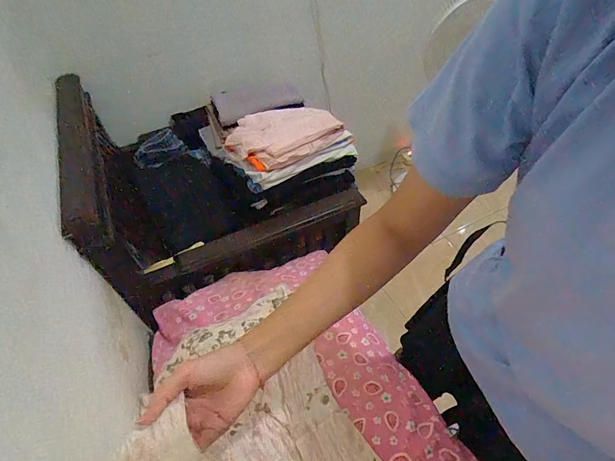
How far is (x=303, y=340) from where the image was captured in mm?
372

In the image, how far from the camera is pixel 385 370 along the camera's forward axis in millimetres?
650

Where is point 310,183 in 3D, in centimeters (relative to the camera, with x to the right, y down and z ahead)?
(0.8, -13.0, 97.8)

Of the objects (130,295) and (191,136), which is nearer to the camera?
(130,295)

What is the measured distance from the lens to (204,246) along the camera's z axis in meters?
0.922

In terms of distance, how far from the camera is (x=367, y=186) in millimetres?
1934

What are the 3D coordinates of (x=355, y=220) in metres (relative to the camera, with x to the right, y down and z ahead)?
(0.152, -0.030, 1.106)

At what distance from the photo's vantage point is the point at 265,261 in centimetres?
103.8

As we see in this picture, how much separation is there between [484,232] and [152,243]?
76.5cm

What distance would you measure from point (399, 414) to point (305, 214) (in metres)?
0.587

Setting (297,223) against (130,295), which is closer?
(130,295)

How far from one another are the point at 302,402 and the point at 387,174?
1.566 metres

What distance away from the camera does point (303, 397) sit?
1.866 ft

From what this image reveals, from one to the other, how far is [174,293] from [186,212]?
227 millimetres

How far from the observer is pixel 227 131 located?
4.071ft

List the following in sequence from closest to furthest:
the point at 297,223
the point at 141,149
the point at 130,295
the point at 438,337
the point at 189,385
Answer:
the point at 189,385
the point at 438,337
the point at 130,295
the point at 297,223
the point at 141,149

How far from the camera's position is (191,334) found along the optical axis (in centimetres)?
69.6

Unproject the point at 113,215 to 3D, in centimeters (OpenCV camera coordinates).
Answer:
(-45.0, -3.5, 81.2)

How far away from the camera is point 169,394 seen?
12.62 inches

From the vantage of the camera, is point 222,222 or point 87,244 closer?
point 87,244

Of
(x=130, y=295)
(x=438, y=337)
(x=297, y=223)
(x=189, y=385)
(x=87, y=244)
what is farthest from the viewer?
(x=297, y=223)

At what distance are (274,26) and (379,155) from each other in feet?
4.519

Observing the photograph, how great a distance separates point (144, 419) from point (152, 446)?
23 mm
